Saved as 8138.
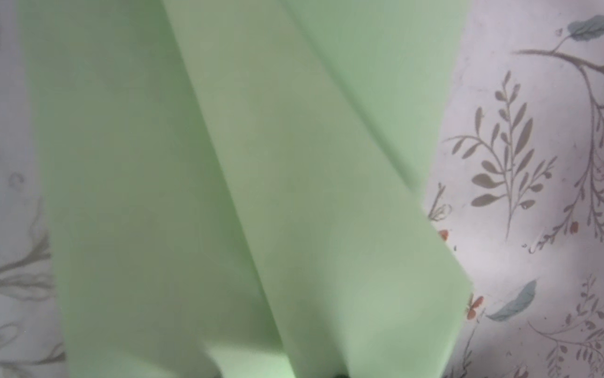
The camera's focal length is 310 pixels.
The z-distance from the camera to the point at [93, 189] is 2.6 inches.
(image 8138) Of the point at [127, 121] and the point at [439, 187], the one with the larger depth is the point at [439, 187].
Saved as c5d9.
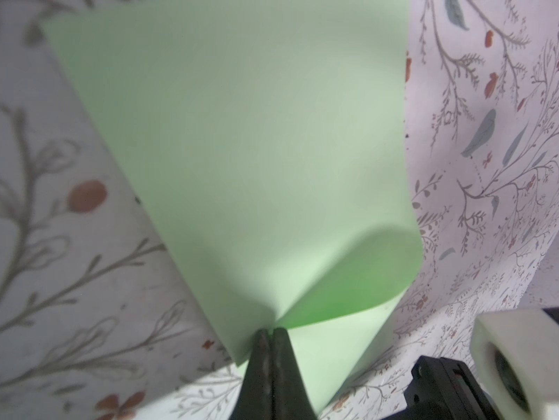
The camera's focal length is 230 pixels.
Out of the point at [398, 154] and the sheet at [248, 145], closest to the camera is the sheet at [248, 145].
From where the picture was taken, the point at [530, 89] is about 6.0 inches away.
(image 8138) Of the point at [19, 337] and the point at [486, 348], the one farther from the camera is the point at [486, 348].
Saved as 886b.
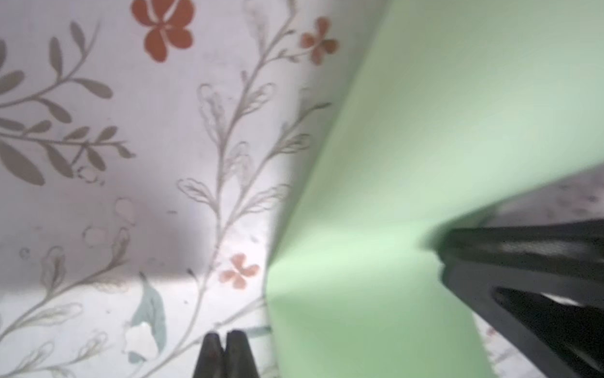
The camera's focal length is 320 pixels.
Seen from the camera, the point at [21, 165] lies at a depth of 2.7 inches.
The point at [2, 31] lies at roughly 2.3 inches from the camera.
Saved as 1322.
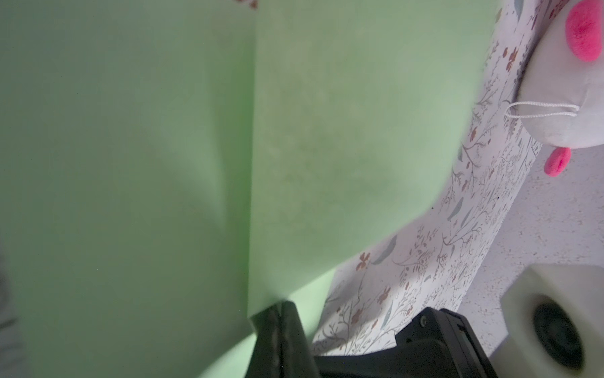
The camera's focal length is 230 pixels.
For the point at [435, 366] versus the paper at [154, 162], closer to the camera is the paper at [154, 162].
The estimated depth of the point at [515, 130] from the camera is 11.7 inches.
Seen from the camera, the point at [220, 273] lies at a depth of 2.8 inches.
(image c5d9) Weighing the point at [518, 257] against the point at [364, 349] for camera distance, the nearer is the point at [364, 349].
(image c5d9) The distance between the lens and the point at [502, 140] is 6.2 inches.
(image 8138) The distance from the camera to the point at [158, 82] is 2.6 inches.
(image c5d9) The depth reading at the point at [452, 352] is 12.1 inches.
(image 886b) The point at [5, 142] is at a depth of 2.6 inches.
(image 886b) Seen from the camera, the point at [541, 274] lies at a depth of 5.2 inches.
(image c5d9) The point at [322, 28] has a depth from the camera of 2.6 inches.
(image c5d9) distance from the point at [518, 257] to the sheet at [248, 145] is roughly 16.4 inches
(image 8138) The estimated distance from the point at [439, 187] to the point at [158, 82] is 3.4 inches.
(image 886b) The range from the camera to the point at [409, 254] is 6.1 inches.
